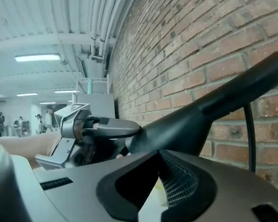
Taking depth into account, pixel column 169, row 107 and the stem seen at column 249, row 142 are 33 cm apart.
A string stretched from pixel column 90, row 117 to pixel column 177, row 66 would measure 34 cm.
The camera is separated from the stem seen at column 249, row 142 by 9 cm.
Of pixel column 250, row 111 and pixel column 90, row 117, the camera is farther from pixel column 90, row 117.
The camera is separated from pixel column 177, row 66 by 34 cm.
The range from the camera to pixel column 153, row 19 is 46 cm.
